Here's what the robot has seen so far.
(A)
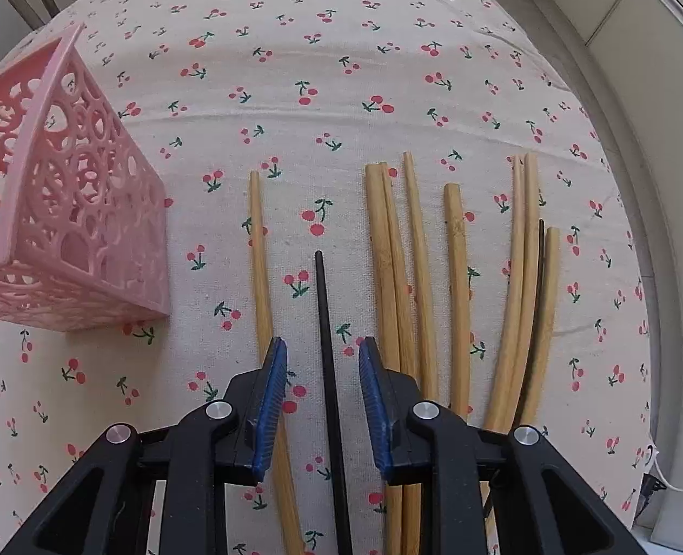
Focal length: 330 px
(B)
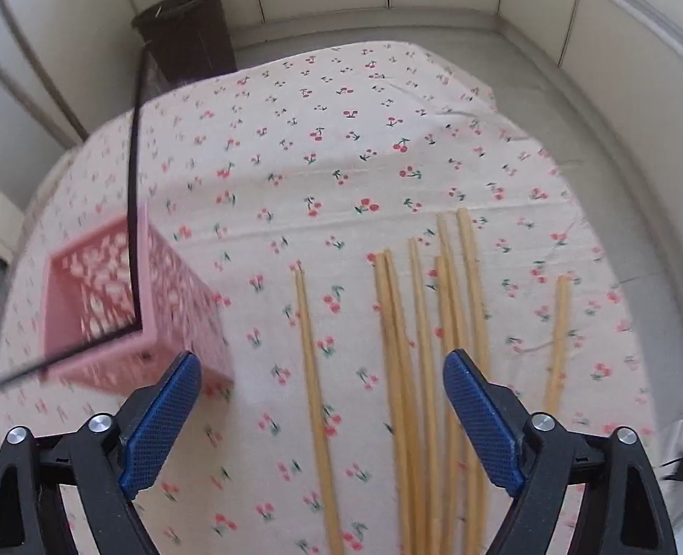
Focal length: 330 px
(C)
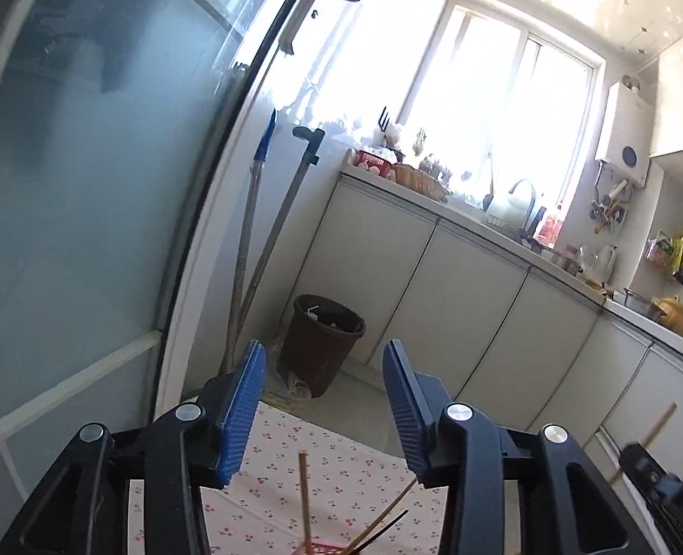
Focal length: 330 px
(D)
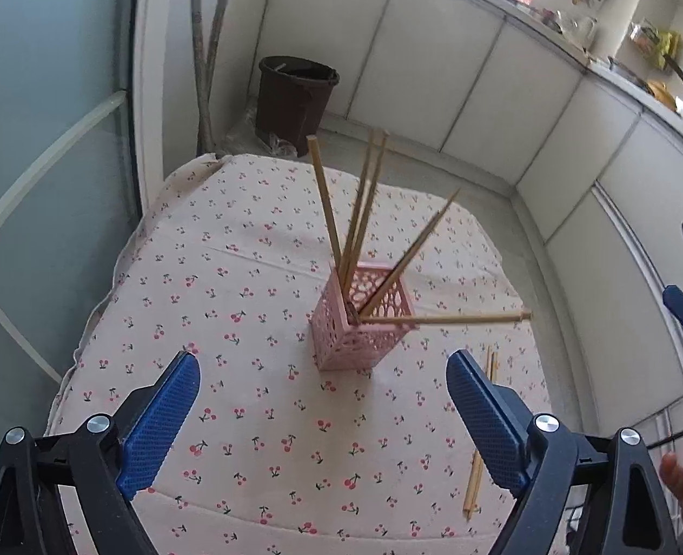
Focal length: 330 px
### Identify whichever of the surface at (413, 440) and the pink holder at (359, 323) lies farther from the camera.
surface at (413, 440)

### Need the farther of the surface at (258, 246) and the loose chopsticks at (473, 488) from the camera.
surface at (258, 246)

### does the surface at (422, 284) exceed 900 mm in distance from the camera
No

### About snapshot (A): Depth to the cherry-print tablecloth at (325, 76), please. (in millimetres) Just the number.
196

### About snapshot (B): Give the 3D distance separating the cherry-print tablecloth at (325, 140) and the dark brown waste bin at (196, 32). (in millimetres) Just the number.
672

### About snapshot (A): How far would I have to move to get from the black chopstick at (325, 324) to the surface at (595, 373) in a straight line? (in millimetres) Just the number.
185

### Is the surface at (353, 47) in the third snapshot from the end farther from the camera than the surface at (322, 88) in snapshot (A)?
Yes

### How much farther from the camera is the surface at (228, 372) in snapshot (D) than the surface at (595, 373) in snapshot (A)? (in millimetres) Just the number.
152

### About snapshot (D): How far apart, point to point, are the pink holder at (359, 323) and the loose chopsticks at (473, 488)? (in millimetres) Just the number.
248

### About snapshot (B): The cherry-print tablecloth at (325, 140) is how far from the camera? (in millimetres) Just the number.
275

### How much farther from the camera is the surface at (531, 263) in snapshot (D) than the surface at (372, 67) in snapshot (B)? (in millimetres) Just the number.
802

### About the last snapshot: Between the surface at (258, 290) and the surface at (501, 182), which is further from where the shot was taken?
surface at (501, 182)

